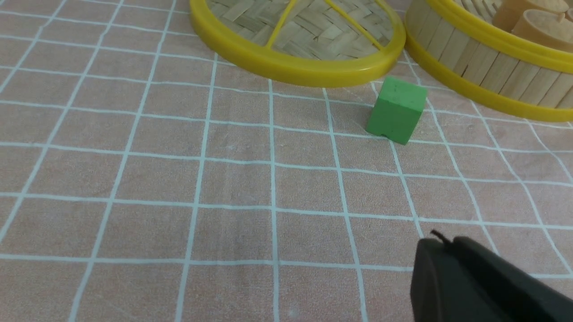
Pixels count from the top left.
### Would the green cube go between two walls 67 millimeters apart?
yep

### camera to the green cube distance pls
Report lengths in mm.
304 millimeters, roughly.

